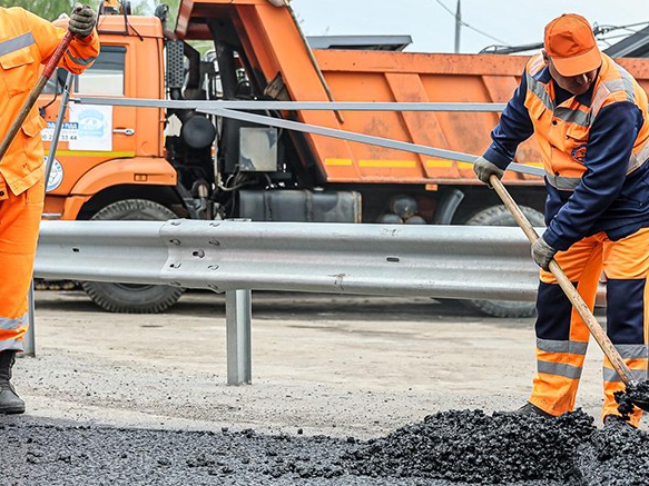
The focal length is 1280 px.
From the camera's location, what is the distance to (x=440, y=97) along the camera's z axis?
11.3 m

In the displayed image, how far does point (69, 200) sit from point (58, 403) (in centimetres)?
544

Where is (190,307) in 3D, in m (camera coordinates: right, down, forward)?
(-1.22, 0.59, 11.72)

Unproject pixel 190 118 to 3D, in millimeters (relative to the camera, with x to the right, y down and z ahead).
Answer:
(-1173, -1095, 11289)

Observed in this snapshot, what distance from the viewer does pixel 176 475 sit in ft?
12.5

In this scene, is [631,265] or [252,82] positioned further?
[252,82]

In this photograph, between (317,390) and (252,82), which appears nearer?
(317,390)

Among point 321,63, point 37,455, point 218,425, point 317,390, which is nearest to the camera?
point 37,455

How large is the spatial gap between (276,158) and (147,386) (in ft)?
17.8

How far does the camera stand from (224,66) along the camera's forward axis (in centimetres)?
1150

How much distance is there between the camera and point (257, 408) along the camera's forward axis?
17.9 feet

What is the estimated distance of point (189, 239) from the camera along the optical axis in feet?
21.0

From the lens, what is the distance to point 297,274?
239 inches

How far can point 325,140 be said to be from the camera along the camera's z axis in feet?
36.7

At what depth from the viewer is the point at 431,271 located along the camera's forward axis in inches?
226

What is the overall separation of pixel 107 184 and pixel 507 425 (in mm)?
7282

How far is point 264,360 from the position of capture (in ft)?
24.2

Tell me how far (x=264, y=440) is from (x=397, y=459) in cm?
62

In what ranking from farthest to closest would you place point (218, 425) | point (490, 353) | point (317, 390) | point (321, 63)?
point (321, 63) > point (490, 353) > point (317, 390) > point (218, 425)

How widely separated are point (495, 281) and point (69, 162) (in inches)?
244

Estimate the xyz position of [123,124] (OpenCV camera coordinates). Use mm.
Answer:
(-1726, -1021, 11027)

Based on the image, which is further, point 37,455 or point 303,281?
point 303,281

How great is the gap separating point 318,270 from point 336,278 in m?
0.13
